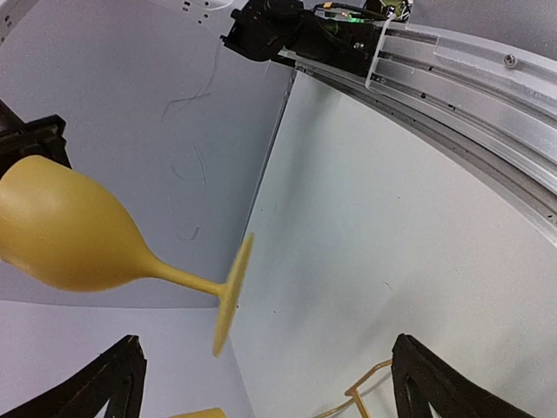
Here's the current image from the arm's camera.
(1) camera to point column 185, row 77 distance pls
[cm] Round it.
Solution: about 52cm
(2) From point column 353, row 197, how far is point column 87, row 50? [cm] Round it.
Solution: about 53cm
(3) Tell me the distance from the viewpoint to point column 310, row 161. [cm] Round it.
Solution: about 47cm
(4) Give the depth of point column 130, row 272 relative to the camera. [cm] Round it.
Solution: about 16cm
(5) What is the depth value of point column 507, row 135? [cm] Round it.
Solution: about 17cm
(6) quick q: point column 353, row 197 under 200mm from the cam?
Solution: no
